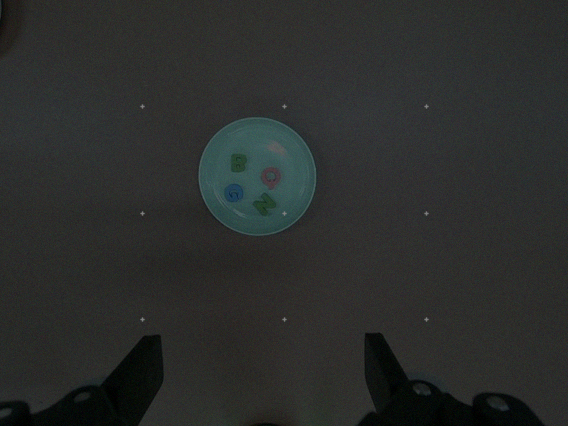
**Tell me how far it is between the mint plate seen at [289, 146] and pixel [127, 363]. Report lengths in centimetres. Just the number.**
50

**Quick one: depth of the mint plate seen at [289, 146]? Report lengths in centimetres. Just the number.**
59

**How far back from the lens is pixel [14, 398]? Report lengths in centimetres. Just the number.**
69

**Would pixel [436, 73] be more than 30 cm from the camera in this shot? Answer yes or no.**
Yes.

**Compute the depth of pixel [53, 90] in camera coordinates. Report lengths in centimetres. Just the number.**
58

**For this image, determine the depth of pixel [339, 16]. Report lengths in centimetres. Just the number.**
55

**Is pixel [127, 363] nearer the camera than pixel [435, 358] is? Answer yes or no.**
Yes.

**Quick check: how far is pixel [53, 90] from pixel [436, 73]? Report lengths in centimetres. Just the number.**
65

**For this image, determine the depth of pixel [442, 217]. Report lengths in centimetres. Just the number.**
60

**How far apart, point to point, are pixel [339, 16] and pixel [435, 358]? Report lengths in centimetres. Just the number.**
64

